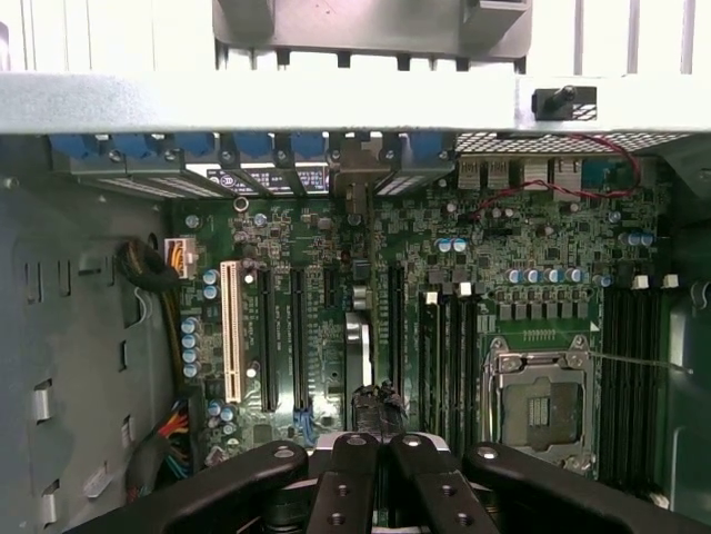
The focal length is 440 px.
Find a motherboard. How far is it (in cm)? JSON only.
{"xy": [450, 297], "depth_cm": 27.3}
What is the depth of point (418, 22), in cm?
28.4
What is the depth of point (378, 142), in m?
0.17
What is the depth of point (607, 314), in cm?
28.7
